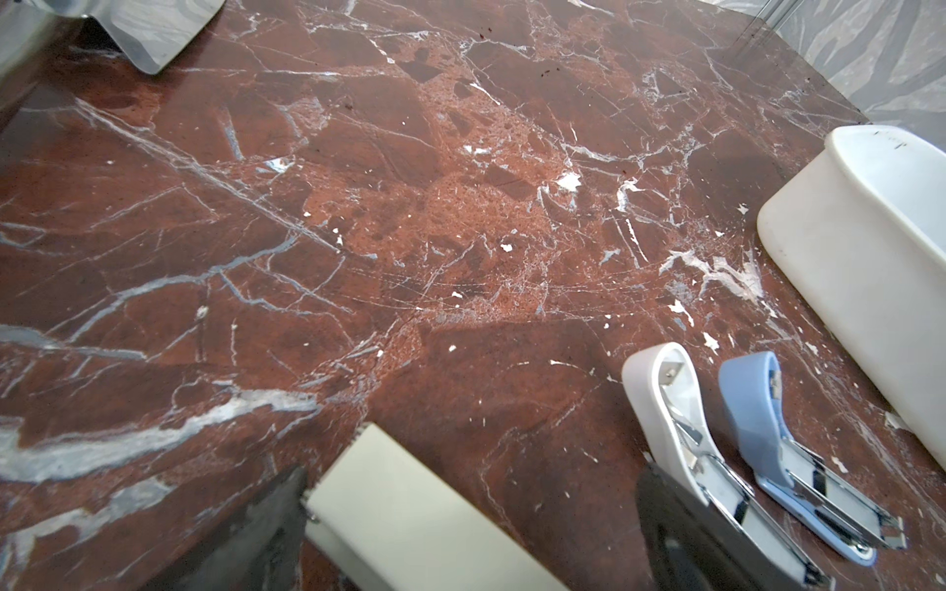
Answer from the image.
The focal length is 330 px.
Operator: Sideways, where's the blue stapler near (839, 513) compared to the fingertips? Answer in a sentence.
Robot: I'd say 16.0 cm right.
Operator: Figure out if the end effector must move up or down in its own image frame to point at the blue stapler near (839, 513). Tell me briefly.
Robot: Needs to go down.
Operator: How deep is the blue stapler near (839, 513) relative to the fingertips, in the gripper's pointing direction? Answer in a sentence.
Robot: It's 2.5 cm.
